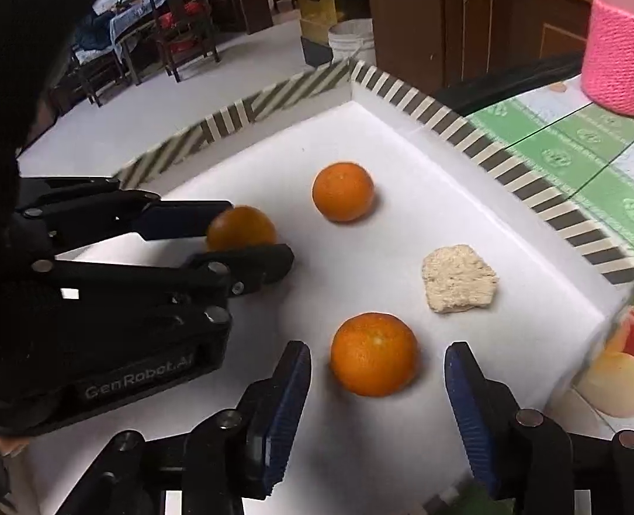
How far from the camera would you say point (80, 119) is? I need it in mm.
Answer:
2788
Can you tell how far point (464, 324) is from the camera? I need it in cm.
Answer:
14.3
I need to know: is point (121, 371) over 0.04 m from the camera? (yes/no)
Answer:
yes
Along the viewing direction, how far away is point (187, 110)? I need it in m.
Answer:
2.134
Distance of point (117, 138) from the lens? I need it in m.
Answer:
2.190
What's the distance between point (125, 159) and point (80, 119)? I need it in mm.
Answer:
1627
